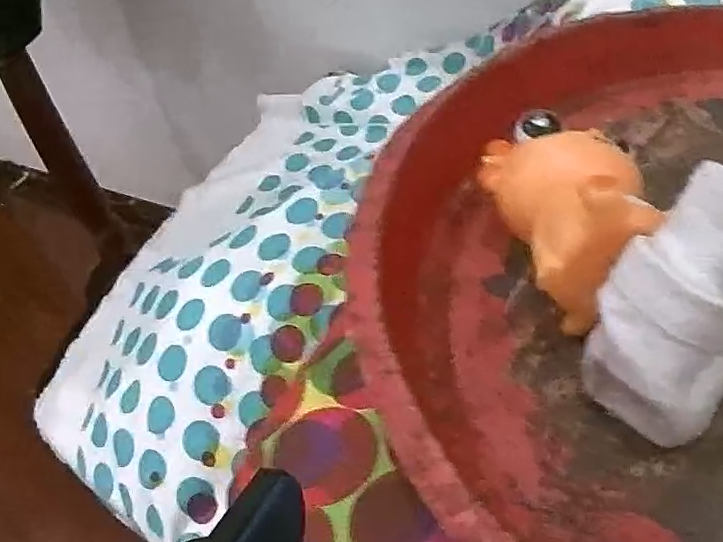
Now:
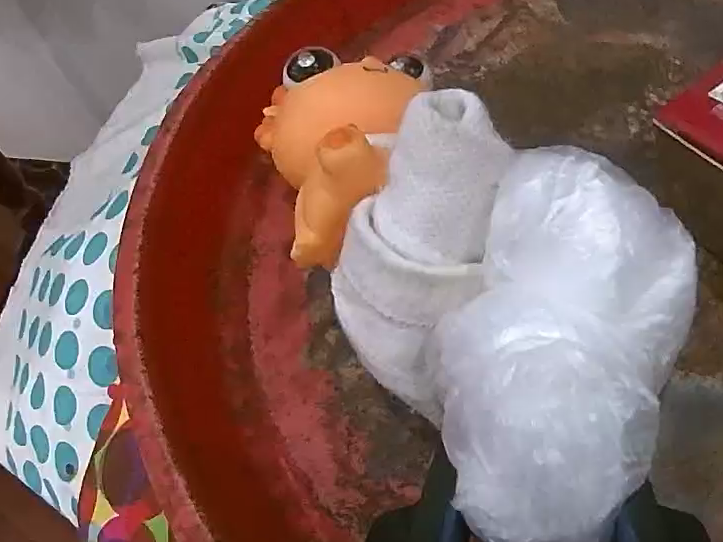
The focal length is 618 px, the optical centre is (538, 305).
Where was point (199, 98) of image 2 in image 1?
[418, 136]
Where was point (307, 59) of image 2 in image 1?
[541, 120]
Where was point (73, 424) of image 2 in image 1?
[168, 434]
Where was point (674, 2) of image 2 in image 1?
out of view
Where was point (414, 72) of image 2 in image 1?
[624, 149]
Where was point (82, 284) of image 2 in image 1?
[198, 303]
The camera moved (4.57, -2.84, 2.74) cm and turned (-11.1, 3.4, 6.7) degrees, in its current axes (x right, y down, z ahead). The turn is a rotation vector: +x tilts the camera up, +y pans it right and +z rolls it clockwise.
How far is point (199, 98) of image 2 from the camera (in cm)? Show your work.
In image 1: (418, 136)
Lens distortion: too large to triangulate
Depth ≈ 17.4 cm
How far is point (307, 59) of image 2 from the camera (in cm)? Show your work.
In image 1: (541, 120)
Lens distortion: too large to triangulate
Depth ≈ 15.7 cm
